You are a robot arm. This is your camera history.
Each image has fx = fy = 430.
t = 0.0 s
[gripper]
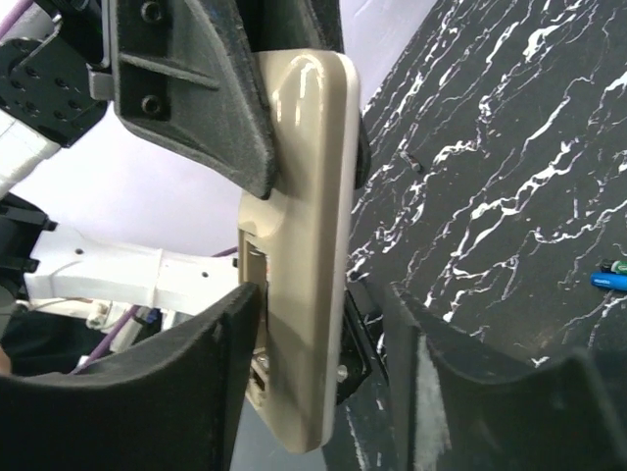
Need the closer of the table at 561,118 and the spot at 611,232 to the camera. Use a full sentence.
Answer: Measured from the camera, the closer of the table at 561,118 and the spot at 611,232 is the spot at 611,232.
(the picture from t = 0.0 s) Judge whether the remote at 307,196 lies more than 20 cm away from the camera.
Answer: No
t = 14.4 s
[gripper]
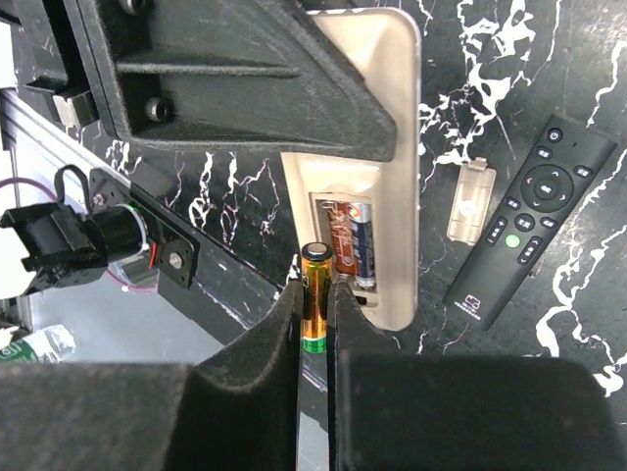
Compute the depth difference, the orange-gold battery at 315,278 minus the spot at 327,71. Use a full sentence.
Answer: Relative to the camera, the orange-gold battery at 315,278 is deeper than the spot at 327,71 by 2.5 cm.
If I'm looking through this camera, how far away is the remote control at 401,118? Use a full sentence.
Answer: From the lens, the remote control at 401,118 is about 12.9 cm away.
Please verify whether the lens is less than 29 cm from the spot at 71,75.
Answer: Yes
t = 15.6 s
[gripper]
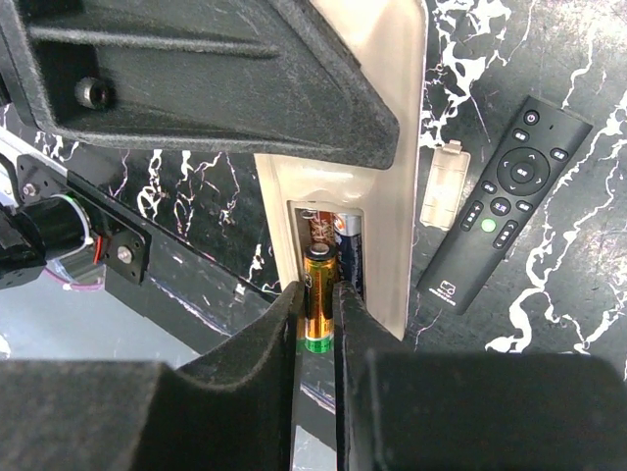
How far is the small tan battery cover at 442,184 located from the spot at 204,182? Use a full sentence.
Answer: In the real scene, the small tan battery cover at 442,184 and the spot at 204,182 are separated by 21.4 cm, point to point.
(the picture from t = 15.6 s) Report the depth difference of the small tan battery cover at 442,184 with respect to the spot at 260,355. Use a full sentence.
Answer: With the spot at 260,355 set to zero depth, the small tan battery cover at 442,184 sits at 20.5 cm.
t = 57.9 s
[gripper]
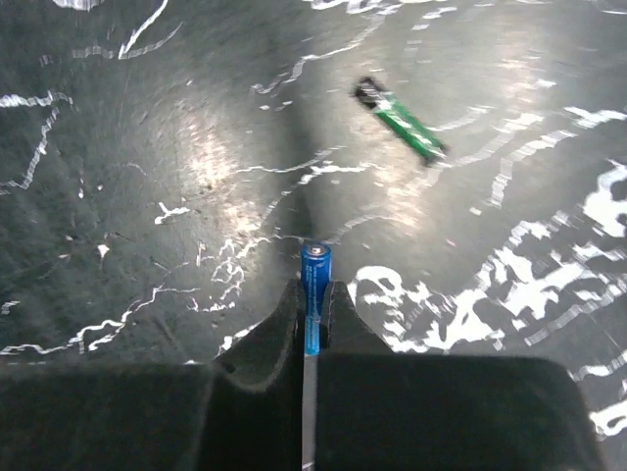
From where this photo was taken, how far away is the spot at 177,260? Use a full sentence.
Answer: The depth of the spot at 177,260 is 19.3 cm.
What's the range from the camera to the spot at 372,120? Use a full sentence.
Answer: The distance from the camera to the spot at 372,120 is 17.3 cm.
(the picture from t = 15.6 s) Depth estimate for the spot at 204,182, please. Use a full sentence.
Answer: The spot at 204,182 appears at a camera distance of 39.1 cm.
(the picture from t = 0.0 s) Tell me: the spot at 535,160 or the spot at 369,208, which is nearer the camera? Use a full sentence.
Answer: Of the spot at 535,160 and the spot at 369,208, the camera is closer to the spot at 535,160.
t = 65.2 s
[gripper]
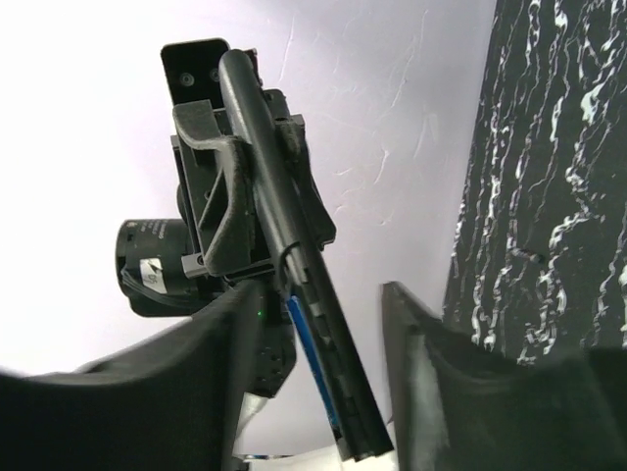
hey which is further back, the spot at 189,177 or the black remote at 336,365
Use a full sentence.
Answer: In this photo, of the spot at 189,177 and the black remote at 336,365, the more distant one is the spot at 189,177.
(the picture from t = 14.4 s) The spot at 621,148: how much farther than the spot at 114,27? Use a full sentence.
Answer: The offset in depth of the spot at 621,148 relative to the spot at 114,27 is 12.1 cm.
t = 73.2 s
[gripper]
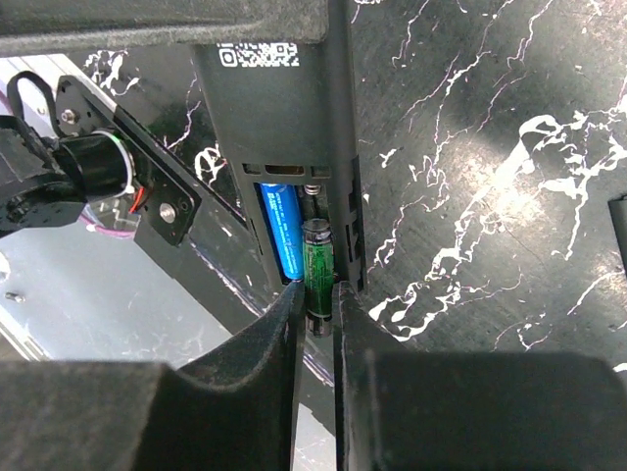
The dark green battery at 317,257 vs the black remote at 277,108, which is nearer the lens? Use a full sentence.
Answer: Of the dark green battery at 317,257 and the black remote at 277,108, the lower depth value goes to the black remote.
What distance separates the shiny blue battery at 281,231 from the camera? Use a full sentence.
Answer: Looking through the camera, the shiny blue battery at 281,231 is about 13.4 cm away.
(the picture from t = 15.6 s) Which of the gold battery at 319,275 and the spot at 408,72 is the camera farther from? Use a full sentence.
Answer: Between the gold battery at 319,275 and the spot at 408,72, the object deeper in the scene is the gold battery at 319,275.
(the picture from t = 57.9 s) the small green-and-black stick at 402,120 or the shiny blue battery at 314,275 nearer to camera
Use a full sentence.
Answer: Looking at the small green-and-black stick at 402,120 and the shiny blue battery at 314,275, the camera sits closer to the shiny blue battery.
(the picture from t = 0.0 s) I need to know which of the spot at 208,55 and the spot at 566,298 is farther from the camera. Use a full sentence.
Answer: Of the spot at 208,55 and the spot at 566,298, the more remote from the camera is the spot at 566,298.
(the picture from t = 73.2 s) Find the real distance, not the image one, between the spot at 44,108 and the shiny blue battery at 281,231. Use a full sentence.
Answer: Between the spot at 44,108 and the shiny blue battery at 281,231, the distance is 46.1 cm.
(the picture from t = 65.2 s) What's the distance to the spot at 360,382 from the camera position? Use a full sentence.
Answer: The photo places the spot at 360,382 at a depth of 11.0 cm.
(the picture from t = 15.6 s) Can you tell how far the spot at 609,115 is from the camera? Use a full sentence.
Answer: The camera sees the spot at 609,115 at a depth of 23.0 cm.
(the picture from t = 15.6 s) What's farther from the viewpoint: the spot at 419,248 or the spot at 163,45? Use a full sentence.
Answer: In terms of distance to the camera, between the spot at 419,248 and the spot at 163,45 the larger belongs to the spot at 419,248.
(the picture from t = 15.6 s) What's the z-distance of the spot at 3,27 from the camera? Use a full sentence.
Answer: Seen from the camera, the spot at 3,27 lies at a depth of 8.7 cm.
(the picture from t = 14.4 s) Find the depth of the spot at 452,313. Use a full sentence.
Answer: Along the camera's viewing axis, the spot at 452,313 is 32.8 cm out.
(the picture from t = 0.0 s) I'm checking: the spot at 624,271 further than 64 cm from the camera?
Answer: No
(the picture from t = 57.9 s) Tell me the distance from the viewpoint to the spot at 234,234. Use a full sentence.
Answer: The estimated depth of the spot at 234,234 from the camera is 18.9 cm.
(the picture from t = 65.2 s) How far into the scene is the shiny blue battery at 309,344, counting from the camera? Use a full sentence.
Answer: From the look of it, the shiny blue battery at 309,344 is 12.4 cm from the camera.
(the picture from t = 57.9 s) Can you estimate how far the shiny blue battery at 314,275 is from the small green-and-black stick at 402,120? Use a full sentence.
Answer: The actual distance between the small green-and-black stick at 402,120 and the shiny blue battery at 314,275 is close to 7.8 cm.
